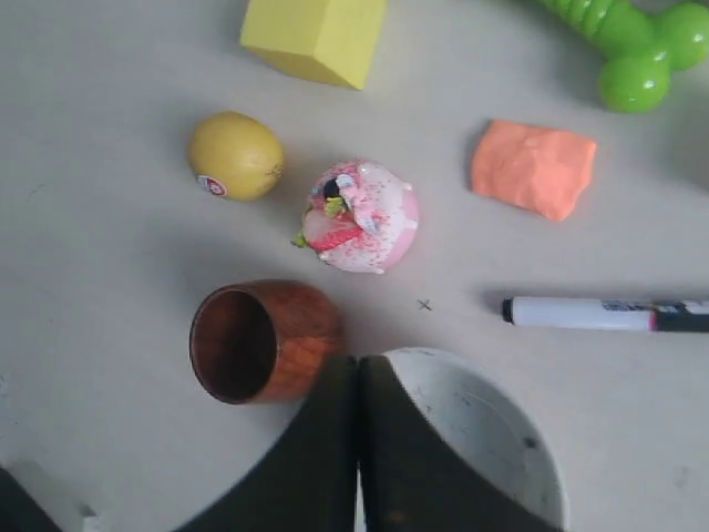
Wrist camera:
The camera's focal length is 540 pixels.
Q1. how much left or right till im lined up with the green toy at (644, 44)
[mm] No need to be exact. Tell me briefly.
A1. Around 140 millimetres right.

Q2. Does the TCP fall short of the green toy at (644, 44) after 100 millimetres along its heading? Write 1 for yes and 0 for no.
A2. 1

Q3. Find the gripper-frame vertical offset from the pointing axis to the green toy at (644, 44). [mm] No need to be exact. Answer in a sentence.
A3. Jog 71 millimetres up.

